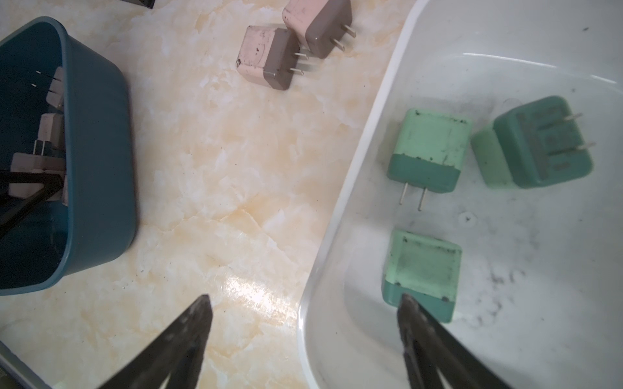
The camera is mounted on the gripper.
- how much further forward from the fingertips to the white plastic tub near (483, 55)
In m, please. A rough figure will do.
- approximately 0.13 meters
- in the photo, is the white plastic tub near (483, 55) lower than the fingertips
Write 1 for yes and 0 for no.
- 0
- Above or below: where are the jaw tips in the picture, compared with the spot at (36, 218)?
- below
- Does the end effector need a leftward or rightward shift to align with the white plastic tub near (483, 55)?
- right
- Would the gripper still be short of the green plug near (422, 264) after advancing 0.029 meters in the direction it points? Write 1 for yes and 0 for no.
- 1
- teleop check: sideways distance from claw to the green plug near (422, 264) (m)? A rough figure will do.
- 0.07 meters to the right
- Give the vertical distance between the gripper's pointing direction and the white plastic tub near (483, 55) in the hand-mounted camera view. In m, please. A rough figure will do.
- 0.10 meters up
